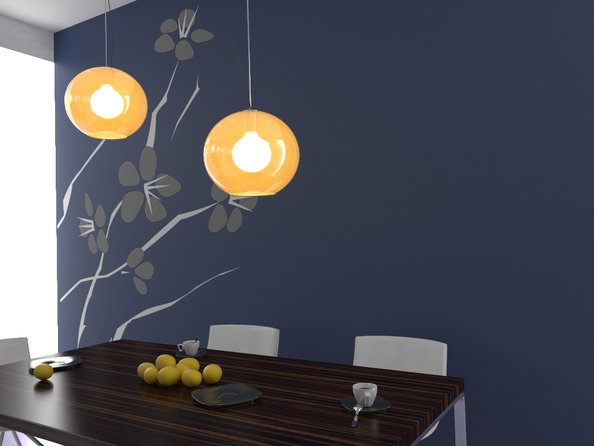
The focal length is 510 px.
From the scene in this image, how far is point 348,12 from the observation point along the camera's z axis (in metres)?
3.42

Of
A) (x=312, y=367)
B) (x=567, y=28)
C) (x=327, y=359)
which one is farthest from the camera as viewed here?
(x=327, y=359)

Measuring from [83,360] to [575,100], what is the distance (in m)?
2.86

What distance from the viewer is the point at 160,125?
4341mm

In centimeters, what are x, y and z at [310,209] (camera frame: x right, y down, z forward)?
(9, -9, 355)

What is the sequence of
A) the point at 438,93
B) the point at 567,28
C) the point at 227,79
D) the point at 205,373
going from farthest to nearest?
the point at 227,79, the point at 438,93, the point at 567,28, the point at 205,373

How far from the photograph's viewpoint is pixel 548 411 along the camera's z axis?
2754 mm

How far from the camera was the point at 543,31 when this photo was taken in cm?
279

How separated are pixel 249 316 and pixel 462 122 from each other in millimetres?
2007

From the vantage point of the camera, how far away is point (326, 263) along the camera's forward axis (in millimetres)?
3479

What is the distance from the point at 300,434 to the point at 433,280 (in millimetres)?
1809

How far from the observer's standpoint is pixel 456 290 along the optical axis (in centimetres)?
302

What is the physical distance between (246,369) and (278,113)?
2015 millimetres

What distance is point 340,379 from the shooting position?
208 centimetres

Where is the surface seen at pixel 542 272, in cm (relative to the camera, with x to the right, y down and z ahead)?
(133, 27, 278)

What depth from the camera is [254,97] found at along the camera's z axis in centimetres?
382

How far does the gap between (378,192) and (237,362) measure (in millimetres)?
1454

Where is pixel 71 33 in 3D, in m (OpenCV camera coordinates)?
(-2.20, -1.84, 5.01)

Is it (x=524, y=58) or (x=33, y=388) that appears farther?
(x=524, y=58)

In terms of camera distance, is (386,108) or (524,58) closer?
(524,58)

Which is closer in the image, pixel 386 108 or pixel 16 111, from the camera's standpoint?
pixel 386 108

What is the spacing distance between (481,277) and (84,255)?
360cm

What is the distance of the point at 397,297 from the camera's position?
3.21m
